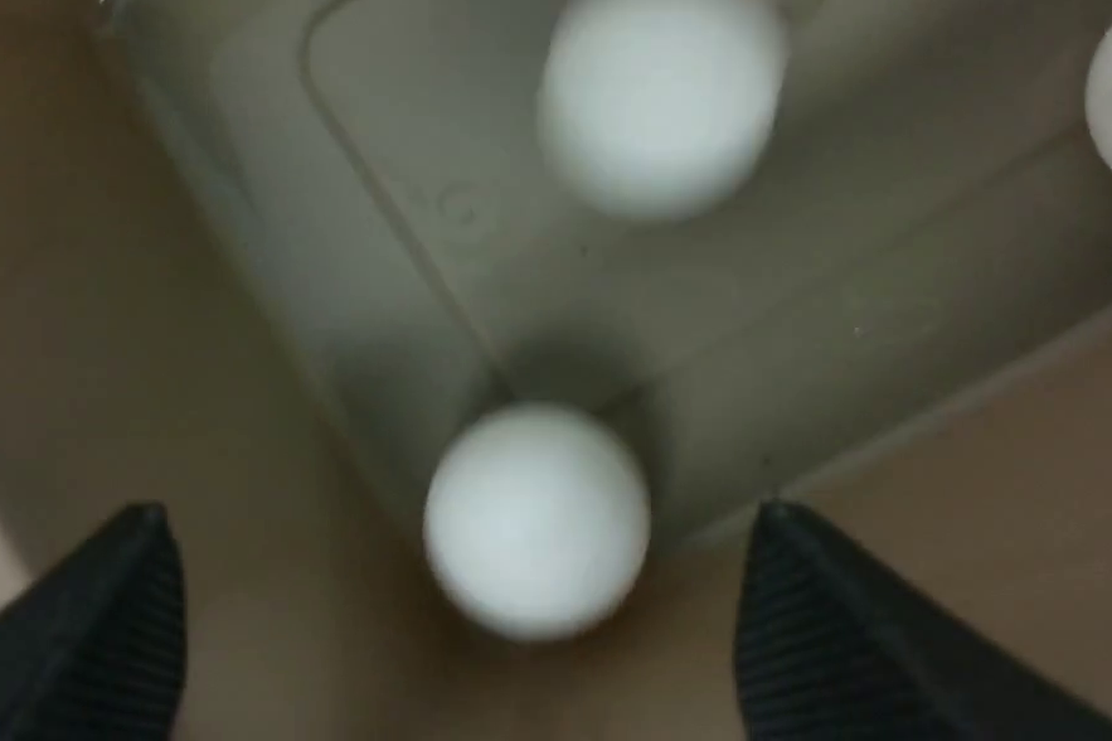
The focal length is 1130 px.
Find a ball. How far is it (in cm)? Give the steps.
Pixel: (537, 518)
Edge pixels: (482, 625), (593, 418)
Span in the image = √((593 − 482)² + (625 − 418)²) = 235 px
True span ≈ 5.1 cm
Distance = focal length × true span ÷ span in the image = 1130 × 5.1 ÷ 235 = 24.5 cm
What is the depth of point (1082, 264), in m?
0.24
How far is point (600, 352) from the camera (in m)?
0.26
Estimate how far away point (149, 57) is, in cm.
26.6
